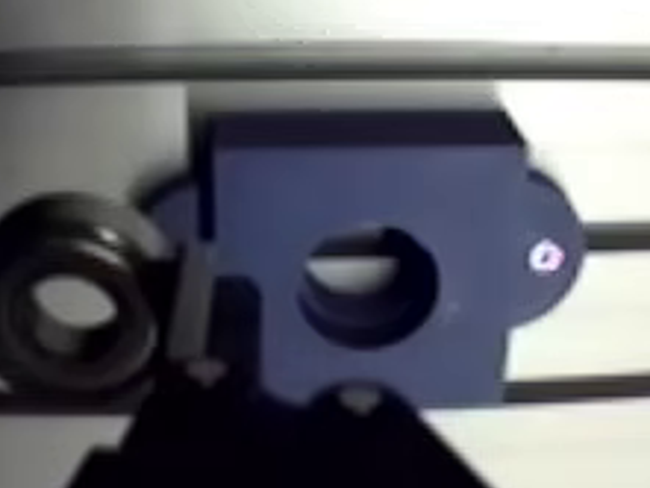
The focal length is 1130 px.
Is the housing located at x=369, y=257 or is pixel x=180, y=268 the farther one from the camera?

Between the housing located at x=369, y=257 and pixel x=180, y=268, the object deeper in the scene is the housing located at x=369, y=257.

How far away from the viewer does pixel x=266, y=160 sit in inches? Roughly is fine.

As far as I can tell, pixel x=266, y=160 is 10 in from the camera.

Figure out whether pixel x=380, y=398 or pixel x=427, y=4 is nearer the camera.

The nearer to the camera, of pixel x=427, y=4 and pixel x=380, y=398, is pixel x=380, y=398.

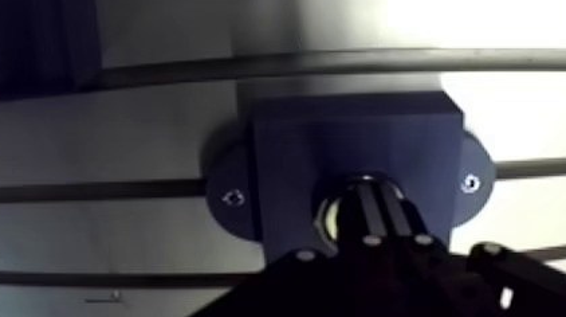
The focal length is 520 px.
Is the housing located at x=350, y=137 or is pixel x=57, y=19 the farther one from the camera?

Between the housing located at x=350, y=137 and pixel x=57, y=19, the object deeper in the scene is the housing located at x=350, y=137.

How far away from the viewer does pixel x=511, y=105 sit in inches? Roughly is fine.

As far as I can tell, pixel x=511, y=105 is 8 in from the camera.

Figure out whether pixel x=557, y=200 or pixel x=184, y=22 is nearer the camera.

The nearer to the camera, of pixel x=184, y=22 and pixel x=557, y=200, is pixel x=184, y=22.

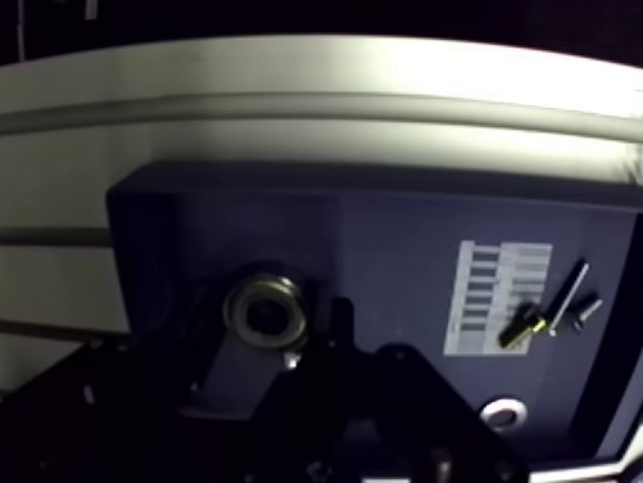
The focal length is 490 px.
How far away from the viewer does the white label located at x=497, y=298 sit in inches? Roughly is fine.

As far as I can tell, the white label located at x=497, y=298 is 7 in from the camera.

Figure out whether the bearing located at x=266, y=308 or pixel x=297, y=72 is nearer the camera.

The nearer to the camera, of pixel x=297, y=72 and the bearing located at x=266, y=308, is pixel x=297, y=72.

